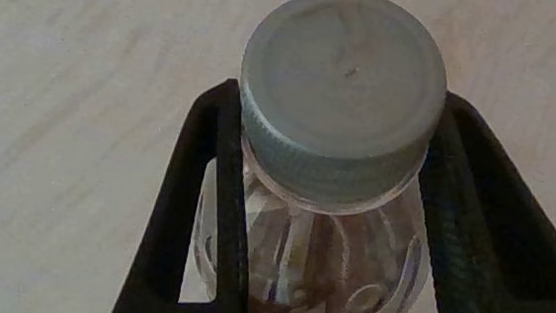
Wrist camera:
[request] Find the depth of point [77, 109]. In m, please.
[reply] 0.354
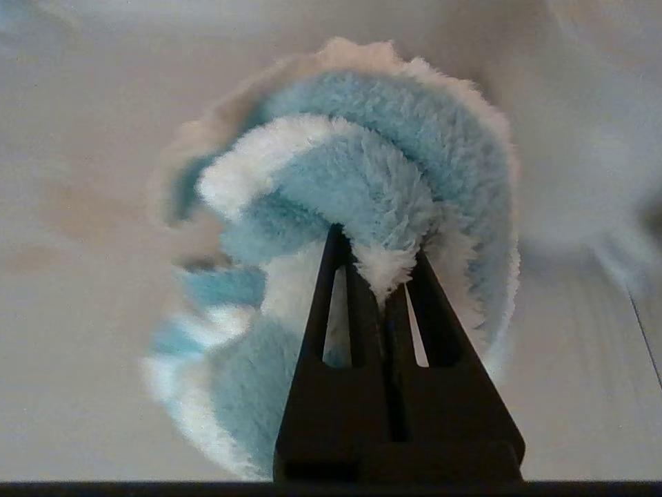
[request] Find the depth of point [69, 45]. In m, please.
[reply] 0.485
